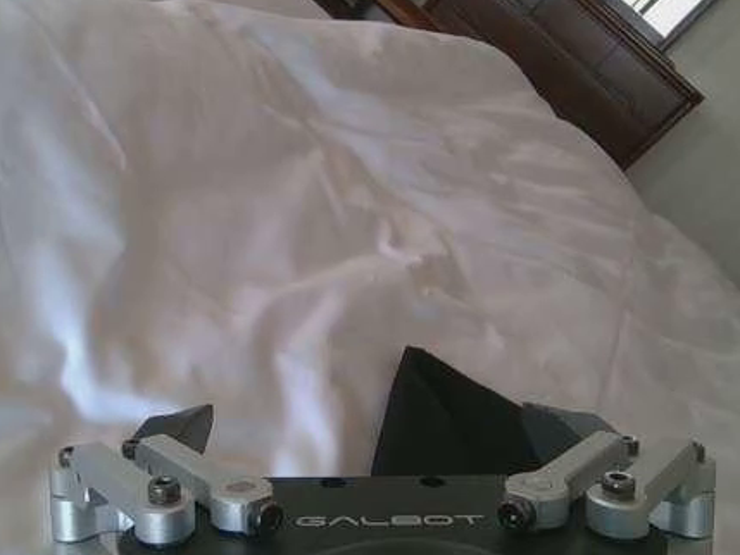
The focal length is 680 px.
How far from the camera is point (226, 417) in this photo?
277 millimetres

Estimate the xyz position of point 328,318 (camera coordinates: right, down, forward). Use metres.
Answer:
(-0.022, 0.021, 0.358)

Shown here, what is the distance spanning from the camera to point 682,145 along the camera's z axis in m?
3.191

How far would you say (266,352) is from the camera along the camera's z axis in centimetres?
31.6

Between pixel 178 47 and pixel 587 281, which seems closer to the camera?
pixel 178 47

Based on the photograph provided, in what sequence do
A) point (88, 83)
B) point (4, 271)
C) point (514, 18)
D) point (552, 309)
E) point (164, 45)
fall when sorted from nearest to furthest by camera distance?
point (4, 271) → point (88, 83) → point (164, 45) → point (552, 309) → point (514, 18)

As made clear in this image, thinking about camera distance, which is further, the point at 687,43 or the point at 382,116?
the point at 687,43

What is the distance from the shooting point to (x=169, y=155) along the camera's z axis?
1.174 feet

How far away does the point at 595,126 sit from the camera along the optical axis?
9.403ft

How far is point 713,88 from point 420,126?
285.1cm

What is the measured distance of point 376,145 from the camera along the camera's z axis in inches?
25.48

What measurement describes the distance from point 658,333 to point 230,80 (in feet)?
1.818

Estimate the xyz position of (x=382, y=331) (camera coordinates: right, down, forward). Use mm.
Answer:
(7, 31, 388)

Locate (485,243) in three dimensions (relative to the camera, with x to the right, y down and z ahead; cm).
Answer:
(10.6, -3.1, 63.8)

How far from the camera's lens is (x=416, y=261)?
18.87 inches

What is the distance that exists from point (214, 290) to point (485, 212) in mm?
412

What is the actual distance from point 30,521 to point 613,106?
294.5 cm

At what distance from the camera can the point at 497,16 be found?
2868 millimetres

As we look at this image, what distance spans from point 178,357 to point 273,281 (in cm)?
9.5

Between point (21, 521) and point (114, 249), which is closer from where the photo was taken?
point (21, 521)

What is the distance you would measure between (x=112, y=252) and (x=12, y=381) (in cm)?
7.9

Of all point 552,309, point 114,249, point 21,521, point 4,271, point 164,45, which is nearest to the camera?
point 21,521

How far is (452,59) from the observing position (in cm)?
108.7
